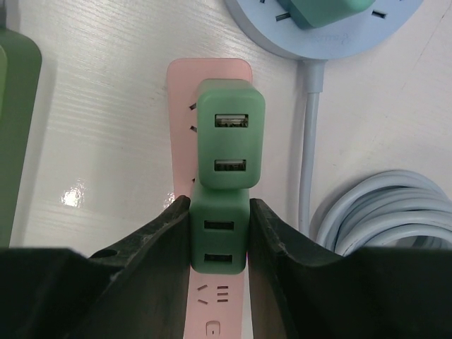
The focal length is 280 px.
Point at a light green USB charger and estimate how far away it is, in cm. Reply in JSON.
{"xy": [229, 105], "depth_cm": 10.0}
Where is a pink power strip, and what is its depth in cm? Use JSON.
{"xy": [215, 294], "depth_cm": 19.4}
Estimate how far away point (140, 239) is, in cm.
8.7
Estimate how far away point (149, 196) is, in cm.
19.4
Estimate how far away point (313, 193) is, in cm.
20.3
